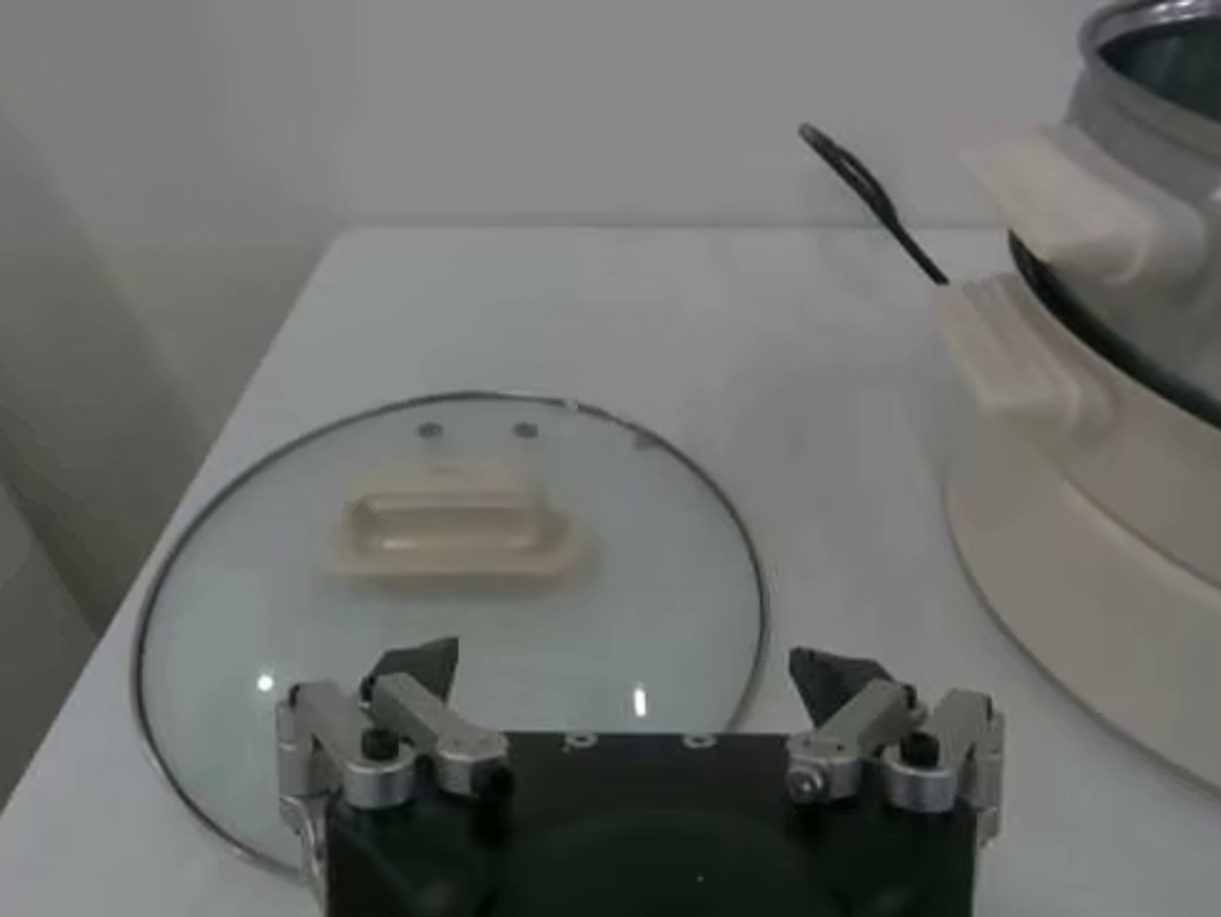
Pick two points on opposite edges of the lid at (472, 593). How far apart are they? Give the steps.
Real size ~ 27.7 cm
Opposite edges: (138, 704), (730, 509)
Size in the image = sqrt((730 - 138)**2 + (704 - 509)**2) = 623 px
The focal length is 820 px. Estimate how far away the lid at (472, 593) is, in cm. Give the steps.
Distance from the camera = focal length * real size / size in the image = 820 * 27.7 / 623 = 36.5 cm
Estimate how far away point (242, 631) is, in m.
0.36
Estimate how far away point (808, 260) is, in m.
0.60
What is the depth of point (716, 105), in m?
0.59
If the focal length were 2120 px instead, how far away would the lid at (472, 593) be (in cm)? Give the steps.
Distance from the camera = focal length * real size / size in the image = 2120 * 27.7 / 623 = 94.3 cm
